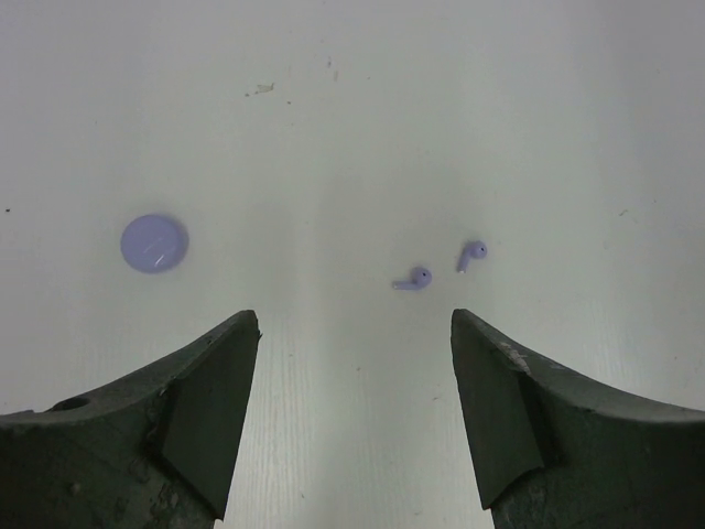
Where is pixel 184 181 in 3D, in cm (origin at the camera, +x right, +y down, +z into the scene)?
(-15.4, -7.3, 37.7)

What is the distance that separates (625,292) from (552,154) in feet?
0.465

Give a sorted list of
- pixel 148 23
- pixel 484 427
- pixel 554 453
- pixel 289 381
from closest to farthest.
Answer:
pixel 554 453
pixel 484 427
pixel 289 381
pixel 148 23

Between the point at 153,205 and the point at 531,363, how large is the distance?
359 millimetres

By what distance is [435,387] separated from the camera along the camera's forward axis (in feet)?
1.179

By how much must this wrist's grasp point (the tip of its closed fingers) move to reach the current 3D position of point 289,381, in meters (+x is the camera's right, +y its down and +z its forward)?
(-0.055, 0.078, 0.204)

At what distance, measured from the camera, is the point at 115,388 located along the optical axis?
8.4 centimetres

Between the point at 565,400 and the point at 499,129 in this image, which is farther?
the point at 499,129

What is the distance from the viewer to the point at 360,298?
0.368 metres

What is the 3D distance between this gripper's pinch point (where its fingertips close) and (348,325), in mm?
217

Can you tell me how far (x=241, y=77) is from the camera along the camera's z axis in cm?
39.8

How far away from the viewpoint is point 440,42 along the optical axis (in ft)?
1.365

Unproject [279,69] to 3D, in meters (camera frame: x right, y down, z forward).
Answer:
(-0.075, -0.182, 0.402)

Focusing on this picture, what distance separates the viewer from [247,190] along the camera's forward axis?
0.379 m

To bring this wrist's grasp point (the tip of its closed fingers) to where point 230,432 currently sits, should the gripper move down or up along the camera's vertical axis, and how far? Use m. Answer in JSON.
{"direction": "down", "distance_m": 0.027}

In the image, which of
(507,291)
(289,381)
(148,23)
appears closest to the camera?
(289,381)

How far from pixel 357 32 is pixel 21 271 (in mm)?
368

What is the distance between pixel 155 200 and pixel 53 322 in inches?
5.12

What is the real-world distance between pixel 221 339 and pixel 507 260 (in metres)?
0.317

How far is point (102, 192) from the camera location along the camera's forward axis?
372 millimetres

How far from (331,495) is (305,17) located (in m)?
0.431

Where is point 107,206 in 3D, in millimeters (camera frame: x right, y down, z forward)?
(-218, -49, 370)

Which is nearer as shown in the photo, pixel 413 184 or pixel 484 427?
pixel 484 427

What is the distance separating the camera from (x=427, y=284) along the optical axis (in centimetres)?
37.1

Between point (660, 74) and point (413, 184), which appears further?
point (660, 74)

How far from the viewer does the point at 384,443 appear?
35.0 cm

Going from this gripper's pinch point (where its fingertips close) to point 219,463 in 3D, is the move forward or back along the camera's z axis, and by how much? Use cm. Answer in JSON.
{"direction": "back", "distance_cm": 4.2}
